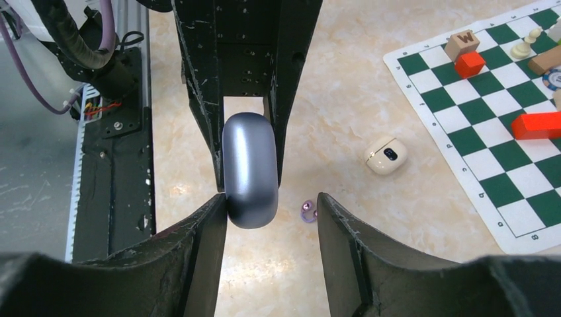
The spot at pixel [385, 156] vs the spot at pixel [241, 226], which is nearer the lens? spot at pixel [241, 226]
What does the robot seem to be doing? handling a shiny grey rounded object
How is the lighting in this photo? bright and fairly even
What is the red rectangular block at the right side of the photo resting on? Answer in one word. chessboard
